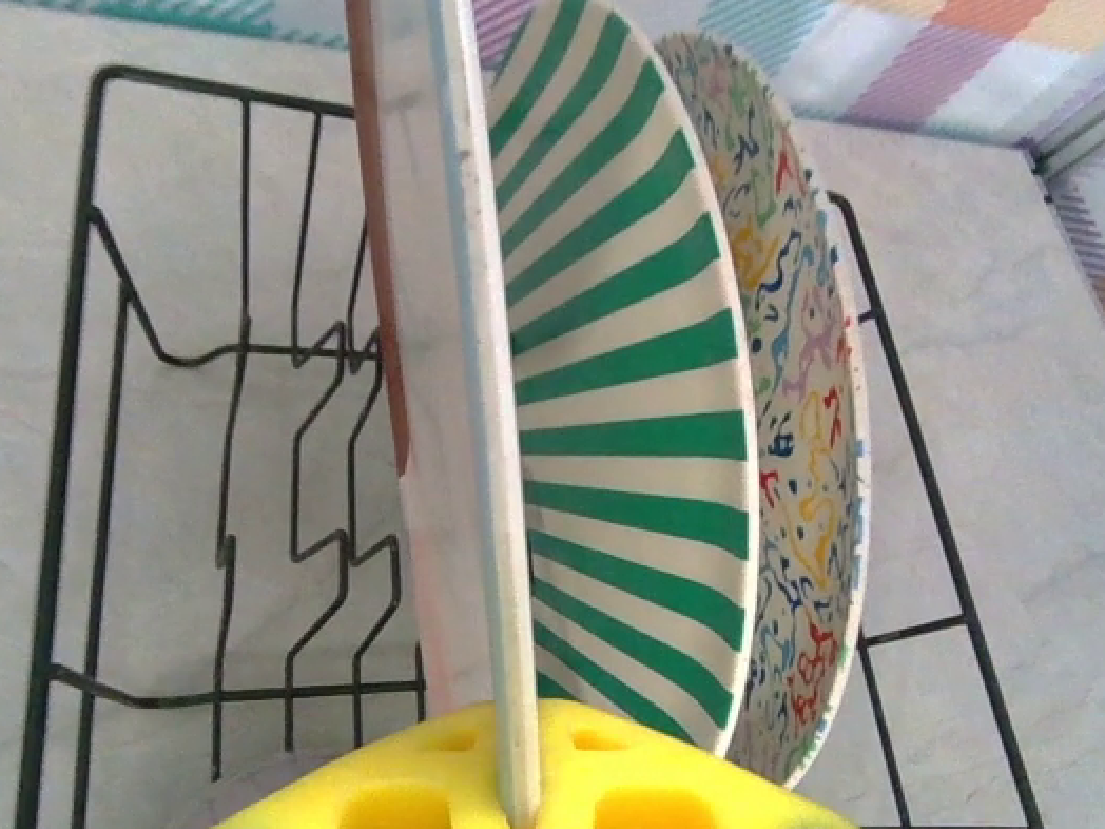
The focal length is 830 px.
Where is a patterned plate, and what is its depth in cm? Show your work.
Location: (808, 450)
Edges: (743, 55), (818, 749)
Apparent span = √((818 - 743)² + (749 - 55)²) = 698 px
Real span ≈ 17.1 cm
Distance = focal length × real span / apparent span = 830 × 17.1 / 698 = 20.3 cm
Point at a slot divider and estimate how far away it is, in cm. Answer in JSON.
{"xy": [298, 555], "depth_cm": 35.2}
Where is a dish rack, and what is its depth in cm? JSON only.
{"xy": [60, 450], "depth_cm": 23.0}
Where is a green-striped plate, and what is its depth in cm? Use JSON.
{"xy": [642, 410], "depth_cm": 18.7}
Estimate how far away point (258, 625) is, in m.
0.339
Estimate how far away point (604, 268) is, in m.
0.197
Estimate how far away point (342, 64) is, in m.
0.471
